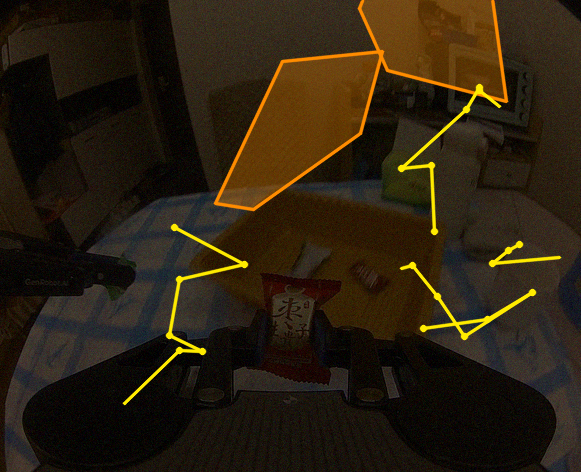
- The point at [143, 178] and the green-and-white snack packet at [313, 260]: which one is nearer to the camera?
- the green-and-white snack packet at [313, 260]
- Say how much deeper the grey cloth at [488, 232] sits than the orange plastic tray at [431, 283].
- 10.6 centimeters
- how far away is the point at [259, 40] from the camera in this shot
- 96.2 centimeters
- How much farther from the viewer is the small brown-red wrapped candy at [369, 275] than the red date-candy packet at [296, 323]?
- 20.4 centimeters
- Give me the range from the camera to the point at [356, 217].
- 38.6 centimeters
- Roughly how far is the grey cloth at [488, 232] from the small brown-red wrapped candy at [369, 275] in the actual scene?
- 23.2 centimeters
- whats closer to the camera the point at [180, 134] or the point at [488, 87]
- the point at [488, 87]
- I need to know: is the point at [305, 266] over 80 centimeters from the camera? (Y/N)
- N
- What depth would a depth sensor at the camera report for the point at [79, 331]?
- 32.2 centimeters
